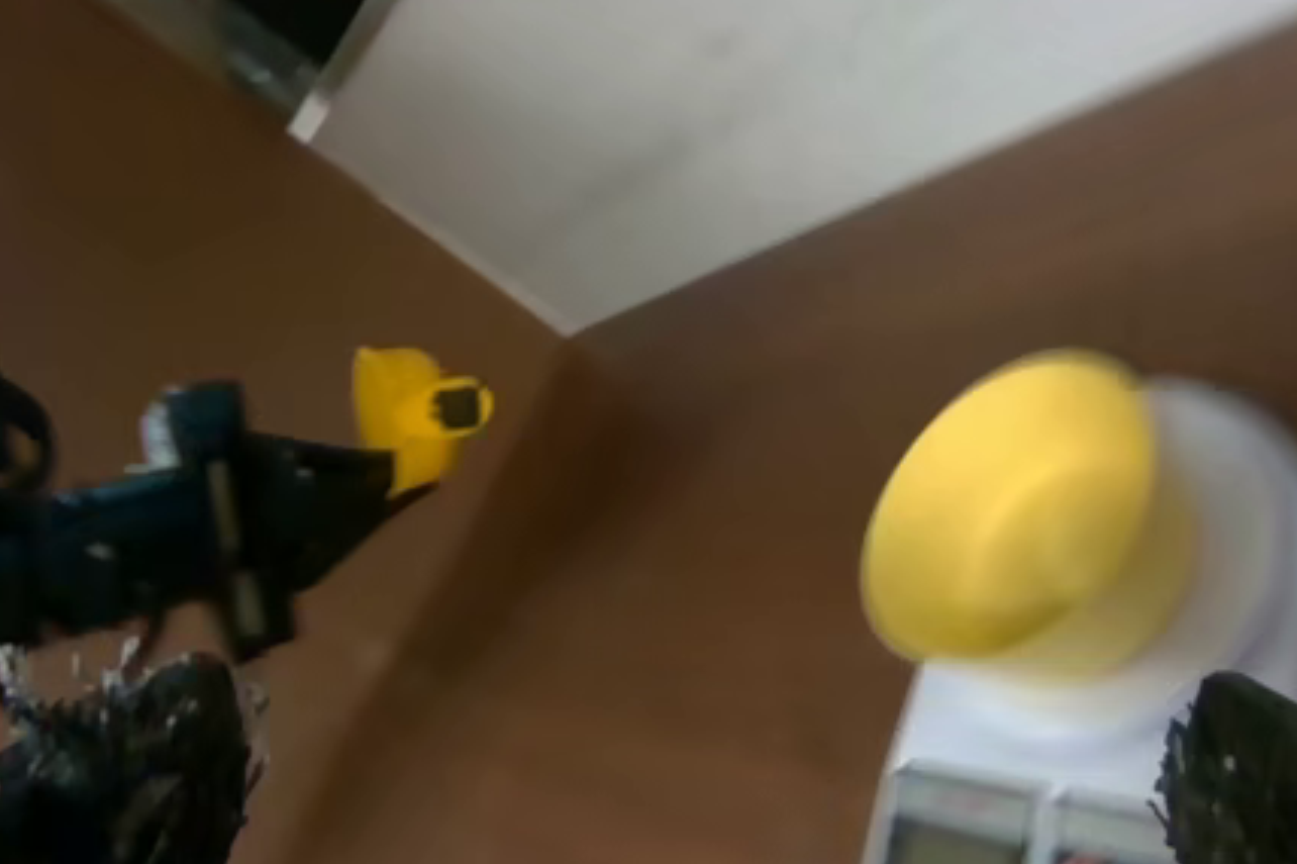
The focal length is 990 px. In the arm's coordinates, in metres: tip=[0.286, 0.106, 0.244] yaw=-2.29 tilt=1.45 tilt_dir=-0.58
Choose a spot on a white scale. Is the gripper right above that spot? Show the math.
White scale: at (1022, 765)
Spot straight below the gripper: below the image
Gap right in the image ≈ -0.101 m
Gap up in the image ≈ 0.141 m
Image right, in the arm's axes = (cos(yaw), sin(yaw)) = (cos(-2.29), sin(-2.29)) = (-0.659, -0.752)
Image up, in the arm's axes = (-sin(yaw), cos(yaw)) = (0.752, -0.659)
Move = gap right × image right + gap up × image up = -0.101 × (-0.659, -0.752) + 0.141 × (0.752, -0.659) = (0.173, -0.017) m
Target = tip + move = (0.286, 0.106) + (0.173, -0.017) = (0.459, 0.089) m
Distance to move = √(0.173² + (-0.017)²) = 0.174 m
Lined up (within 0.02 m)? 0.174 ≥ 0.02, so no
